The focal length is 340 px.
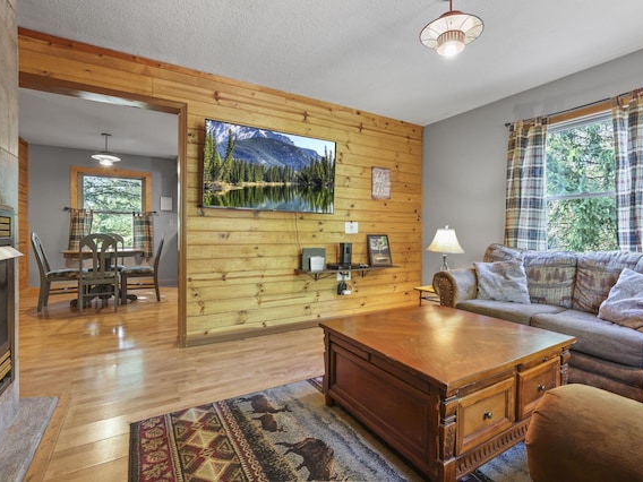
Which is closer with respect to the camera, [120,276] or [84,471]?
[84,471]

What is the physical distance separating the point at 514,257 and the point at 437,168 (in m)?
1.65

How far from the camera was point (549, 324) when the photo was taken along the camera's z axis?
2262mm

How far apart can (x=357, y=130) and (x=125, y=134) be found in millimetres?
3442

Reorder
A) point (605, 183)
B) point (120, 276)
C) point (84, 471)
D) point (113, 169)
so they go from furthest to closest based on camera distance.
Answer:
1. point (113, 169)
2. point (120, 276)
3. point (605, 183)
4. point (84, 471)

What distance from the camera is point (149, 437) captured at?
1702mm

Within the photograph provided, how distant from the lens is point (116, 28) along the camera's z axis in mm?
2437

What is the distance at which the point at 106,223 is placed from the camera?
6137mm

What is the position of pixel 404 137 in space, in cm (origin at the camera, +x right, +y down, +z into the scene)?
(110, -136, 439)

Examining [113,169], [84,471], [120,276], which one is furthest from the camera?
[113,169]

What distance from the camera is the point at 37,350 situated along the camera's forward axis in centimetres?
292

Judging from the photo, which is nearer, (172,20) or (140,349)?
(172,20)

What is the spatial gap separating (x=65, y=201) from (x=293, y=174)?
4.71m

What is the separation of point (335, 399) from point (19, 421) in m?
1.65

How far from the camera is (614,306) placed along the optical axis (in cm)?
219

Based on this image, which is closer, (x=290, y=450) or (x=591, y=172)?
(x=290, y=450)

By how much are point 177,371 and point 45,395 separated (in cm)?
75

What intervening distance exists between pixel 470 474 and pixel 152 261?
622cm

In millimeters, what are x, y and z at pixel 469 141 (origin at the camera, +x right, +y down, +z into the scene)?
(1744, -1165, 3914)

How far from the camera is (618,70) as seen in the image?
8.92ft

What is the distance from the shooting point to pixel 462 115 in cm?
399

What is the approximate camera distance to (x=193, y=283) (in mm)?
3082

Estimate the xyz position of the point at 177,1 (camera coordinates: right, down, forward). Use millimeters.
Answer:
(-906, -1507, 2144)
